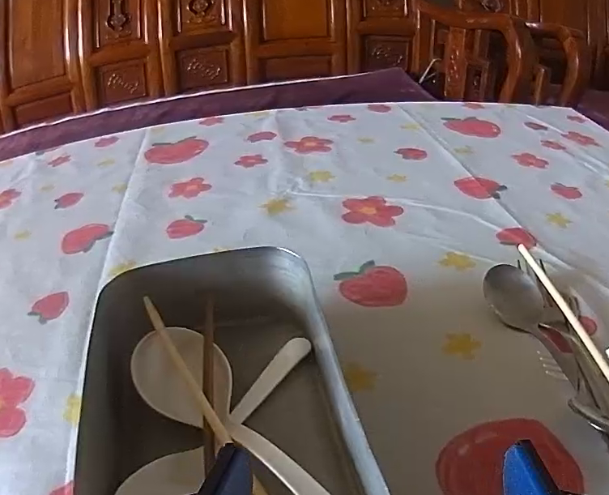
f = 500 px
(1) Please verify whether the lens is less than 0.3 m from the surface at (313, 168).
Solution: Nope.
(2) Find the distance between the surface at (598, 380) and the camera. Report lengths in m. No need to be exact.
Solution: 0.26 m or so.
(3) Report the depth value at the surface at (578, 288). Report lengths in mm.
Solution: It's about 339 mm away.
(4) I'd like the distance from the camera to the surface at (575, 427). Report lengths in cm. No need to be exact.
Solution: Its depth is about 23 cm.
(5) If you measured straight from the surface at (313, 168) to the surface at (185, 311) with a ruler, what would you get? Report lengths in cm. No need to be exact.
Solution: Roughly 26 cm.
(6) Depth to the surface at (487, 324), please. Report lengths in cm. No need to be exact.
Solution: Approximately 31 cm.
